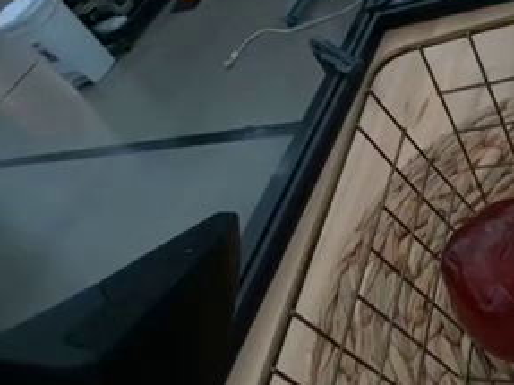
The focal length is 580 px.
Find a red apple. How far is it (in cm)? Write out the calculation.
Pixel: (491, 280)
Opposite edges: (500, 356), (510, 199)
Span in the image = √((510 - 500)² + (356 - 199)²) = 157 px
Real span ≈ 7.3 cm
Distance = focal length · real span / span in the image = 580 · 7.3 / 157 = 27.0 cm
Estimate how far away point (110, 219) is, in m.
2.380
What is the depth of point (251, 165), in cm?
215.9
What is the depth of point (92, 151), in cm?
296.2
